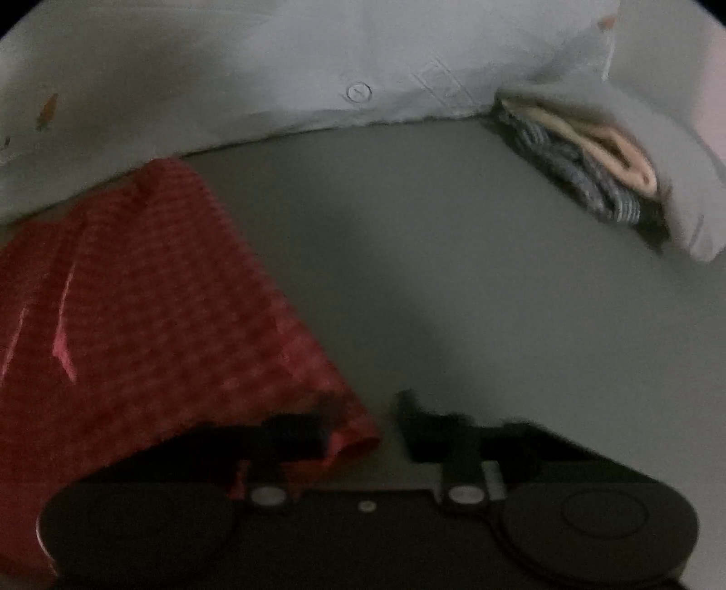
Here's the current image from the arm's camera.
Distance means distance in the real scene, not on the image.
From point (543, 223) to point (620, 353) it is 0.13 metres.
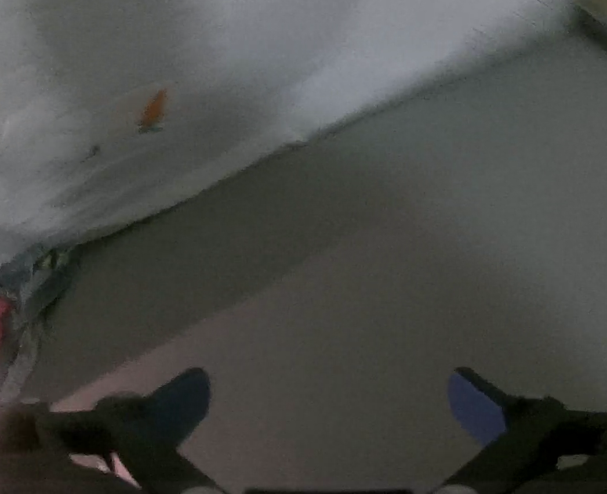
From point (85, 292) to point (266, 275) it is 0.38 metres.
